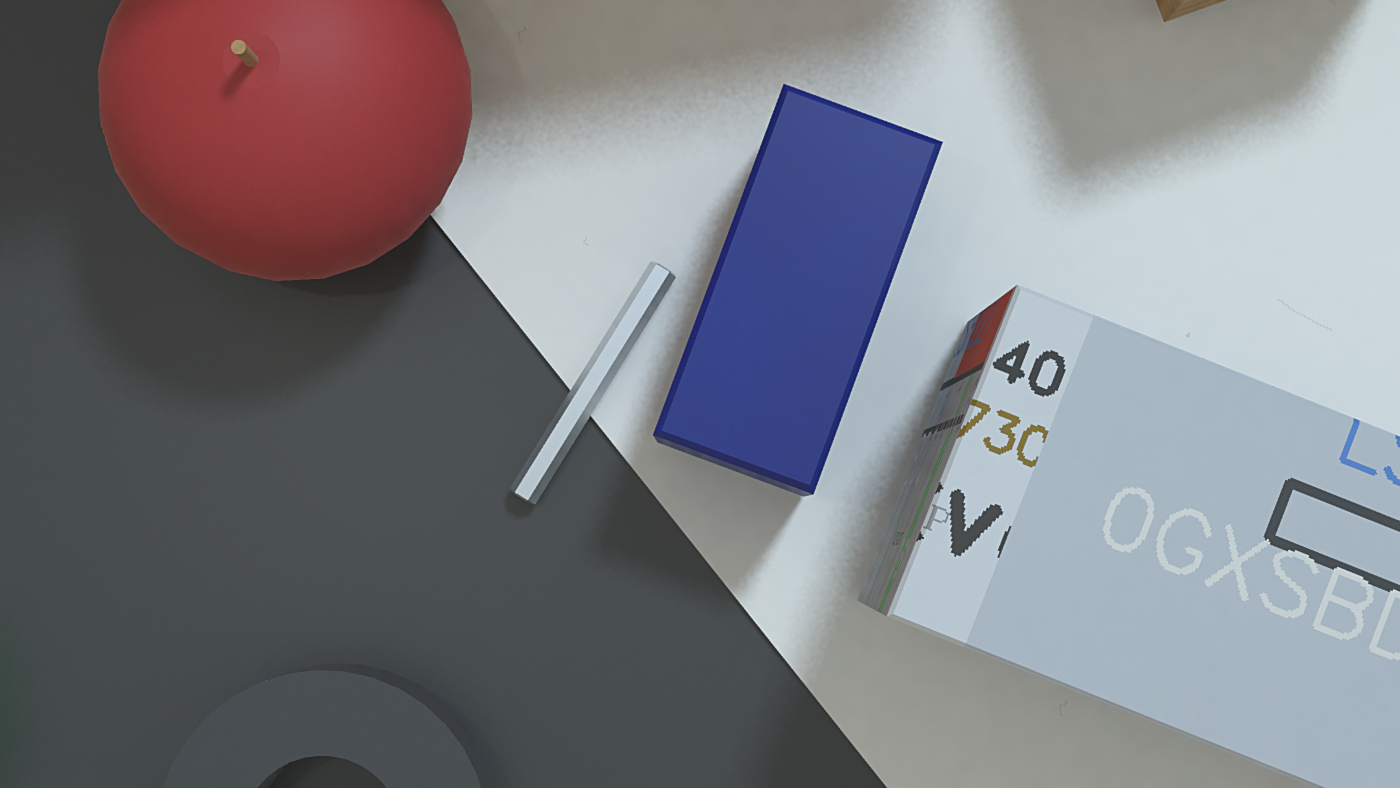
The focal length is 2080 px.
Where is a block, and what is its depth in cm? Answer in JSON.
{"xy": [797, 291], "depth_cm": 38.7}
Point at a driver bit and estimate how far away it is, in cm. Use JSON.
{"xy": [592, 382], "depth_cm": 42.2}
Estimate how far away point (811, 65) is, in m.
0.431
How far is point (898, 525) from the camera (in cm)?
39.9
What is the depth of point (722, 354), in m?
0.386
